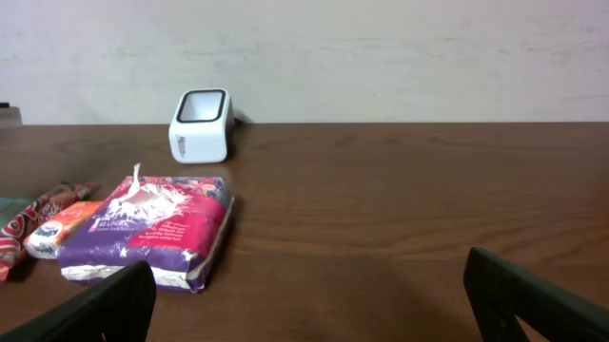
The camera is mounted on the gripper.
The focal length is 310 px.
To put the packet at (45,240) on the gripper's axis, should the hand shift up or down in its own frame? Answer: You'd move down.
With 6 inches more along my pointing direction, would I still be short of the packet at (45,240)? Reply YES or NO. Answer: YES
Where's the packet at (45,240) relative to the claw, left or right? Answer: It's left for the packet at (45,240).
